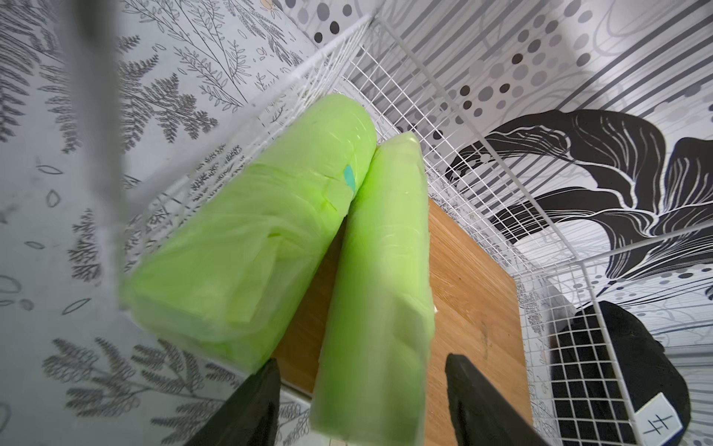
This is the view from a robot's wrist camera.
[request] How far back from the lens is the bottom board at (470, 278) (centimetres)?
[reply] 24.8 cm
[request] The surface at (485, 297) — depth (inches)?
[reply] 9.9 in
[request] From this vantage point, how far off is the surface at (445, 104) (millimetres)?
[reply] 292 mm
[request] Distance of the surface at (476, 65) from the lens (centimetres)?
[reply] 26.1 cm
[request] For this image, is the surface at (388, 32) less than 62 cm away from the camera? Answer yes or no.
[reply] yes
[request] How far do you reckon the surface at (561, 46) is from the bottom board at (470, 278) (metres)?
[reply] 0.224 m
